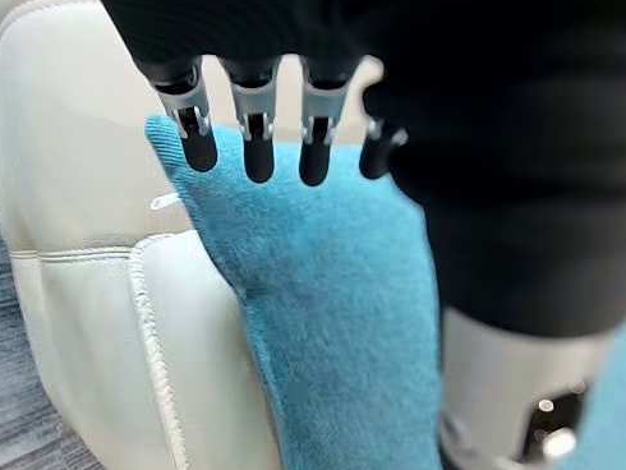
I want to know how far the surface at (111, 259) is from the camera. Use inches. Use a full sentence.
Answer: The distance from the camera to the surface at (111, 259) is 11.8 inches.
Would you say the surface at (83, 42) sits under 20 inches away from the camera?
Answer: Yes
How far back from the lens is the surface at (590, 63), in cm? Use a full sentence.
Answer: Along the camera's viewing axis, the surface at (590, 63) is 4.6 centimetres out.
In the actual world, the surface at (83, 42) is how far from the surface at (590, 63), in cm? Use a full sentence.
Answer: distance from the surface at (83, 42) to the surface at (590, 63) is roughly 30.4 centimetres
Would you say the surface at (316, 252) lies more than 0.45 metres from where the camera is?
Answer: No
